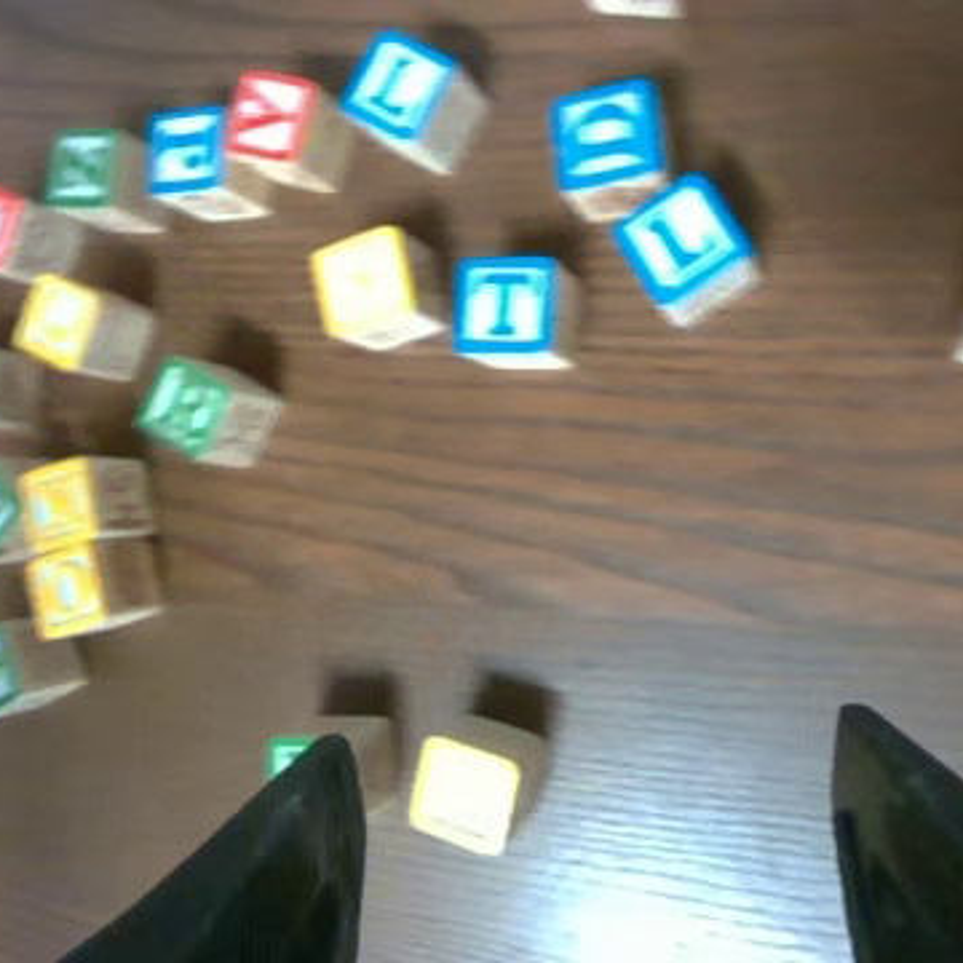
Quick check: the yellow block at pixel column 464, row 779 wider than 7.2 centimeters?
no
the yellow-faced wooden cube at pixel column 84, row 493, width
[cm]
3.0
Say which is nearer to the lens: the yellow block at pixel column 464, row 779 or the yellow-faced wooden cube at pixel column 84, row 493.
yellow block
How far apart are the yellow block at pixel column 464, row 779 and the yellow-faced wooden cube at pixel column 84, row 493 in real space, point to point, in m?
0.174
